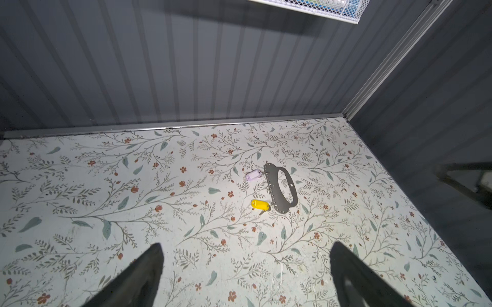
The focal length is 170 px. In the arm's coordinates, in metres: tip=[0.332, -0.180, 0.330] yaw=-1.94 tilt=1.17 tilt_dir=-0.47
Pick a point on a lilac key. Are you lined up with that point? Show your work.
Lilac key: at (254, 175)
Where the gripper would land, going straight down: (210, 289)
Error right in the picture: about 0.093 m
Error up in the picture: about 0.249 m
Picture right, in the arm's axes = (cos(yaw), sin(yaw)) = (cos(-1.94), sin(-1.94)) = (-0.361, -0.933)
Picture up, in the arm's axes = (-sin(yaw), cos(yaw)) = (0.933, -0.361)
Move = error right * picture right + error up * picture up = 0.093 * (-0.361, -0.933) + 0.249 * (0.933, -0.361) = (0.199, -0.177) m
New position = tip + move = (0.332, -0.180) + (0.199, -0.177) = (0.531, -0.357) m
Distance to move = sqrt(0.199^2 + (-0.177)^2) = 0.266 m
Lined up (within 0.02 m)? 0.266 >= 0.02, so no
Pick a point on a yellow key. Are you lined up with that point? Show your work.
Yellow key: at (260, 203)
Where the gripper would land, going straight down: (210, 289)
Error right in the picture: about 0.110 m
Error up in the picture: about 0.175 m
Picture right, in the arm's axes = (cos(yaw), sin(yaw)) = (cos(-1.94), sin(-1.94)) = (-0.361, -0.933)
Picture up, in the arm's axes = (-sin(yaw), cos(yaw)) = (0.933, -0.361)
Move = error right * picture right + error up * picture up = 0.110 * (-0.361, -0.933) + 0.175 * (0.933, -0.361) = (0.124, -0.166) m
New position = tip + move = (0.332, -0.180) + (0.124, -0.166) = (0.456, -0.346) m
Distance to move = sqrt(0.124^2 + (-0.166)^2) = 0.207 m
Lined up (within 0.02 m)? 0.207 >= 0.02, so no
